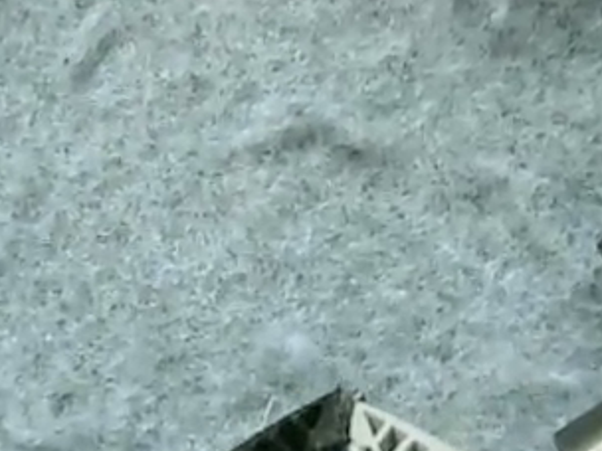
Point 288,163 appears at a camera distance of 6.2 inches.
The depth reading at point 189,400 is 6.2 inches.
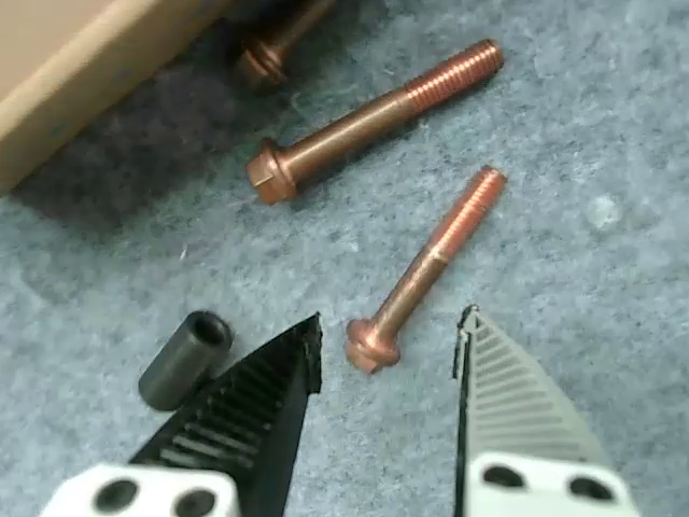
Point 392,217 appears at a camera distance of 6.0 inches.
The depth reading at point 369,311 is 6.6 inches.
